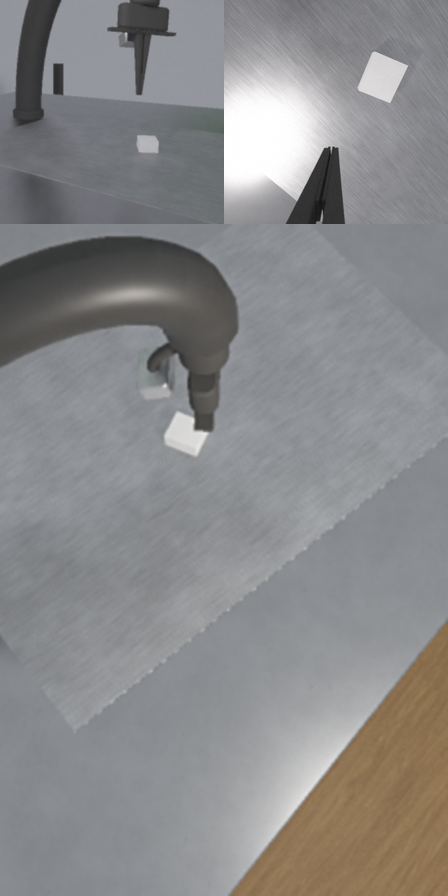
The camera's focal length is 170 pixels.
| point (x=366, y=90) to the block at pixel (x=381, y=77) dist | 2.2 centimetres |
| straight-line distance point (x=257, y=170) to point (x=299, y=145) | 7.8 centimetres |
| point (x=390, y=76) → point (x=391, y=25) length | 5.9 centimetres |
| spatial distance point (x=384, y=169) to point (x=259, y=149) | 18.2 centimetres |
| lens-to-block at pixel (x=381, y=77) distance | 18.1 centimetres |
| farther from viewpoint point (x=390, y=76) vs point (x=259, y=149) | Point (x=259, y=149) |
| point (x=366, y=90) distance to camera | 18.7 centimetres |
